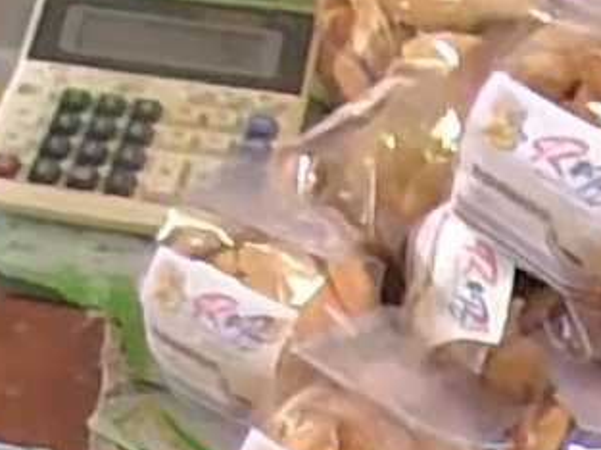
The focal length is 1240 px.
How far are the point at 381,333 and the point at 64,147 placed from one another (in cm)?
23.5

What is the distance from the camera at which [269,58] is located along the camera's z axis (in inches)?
27.16

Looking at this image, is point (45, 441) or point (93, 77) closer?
point (45, 441)

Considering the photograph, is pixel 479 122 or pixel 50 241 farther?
pixel 50 241

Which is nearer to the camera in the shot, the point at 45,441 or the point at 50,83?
the point at 45,441

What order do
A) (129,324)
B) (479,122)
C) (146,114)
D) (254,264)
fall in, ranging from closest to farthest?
1. (479,122)
2. (254,264)
3. (129,324)
4. (146,114)

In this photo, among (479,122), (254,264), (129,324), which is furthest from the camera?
(129,324)

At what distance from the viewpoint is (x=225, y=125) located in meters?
0.659

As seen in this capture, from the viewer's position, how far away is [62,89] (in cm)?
67.2

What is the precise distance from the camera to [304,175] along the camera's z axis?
57.7 centimetres

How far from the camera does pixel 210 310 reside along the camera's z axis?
504 millimetres

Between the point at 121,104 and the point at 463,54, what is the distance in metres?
0.182

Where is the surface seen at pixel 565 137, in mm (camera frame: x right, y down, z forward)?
(93, -31, 447)

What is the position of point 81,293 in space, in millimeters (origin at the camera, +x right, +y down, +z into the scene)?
(-106, 33, 600)

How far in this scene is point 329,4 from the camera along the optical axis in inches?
27.10

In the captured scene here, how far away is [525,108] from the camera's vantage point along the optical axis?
1.484 ft

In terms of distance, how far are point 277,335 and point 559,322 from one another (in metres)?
0.114

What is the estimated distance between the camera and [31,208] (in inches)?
24.59

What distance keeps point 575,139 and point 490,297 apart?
0.264ft

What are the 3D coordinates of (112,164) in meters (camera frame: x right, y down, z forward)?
(-0.096, -0.031, 0.634)

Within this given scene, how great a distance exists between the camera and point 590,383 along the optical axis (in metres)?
0.482

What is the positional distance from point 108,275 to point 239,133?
0.108m

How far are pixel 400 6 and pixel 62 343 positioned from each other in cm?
23.7
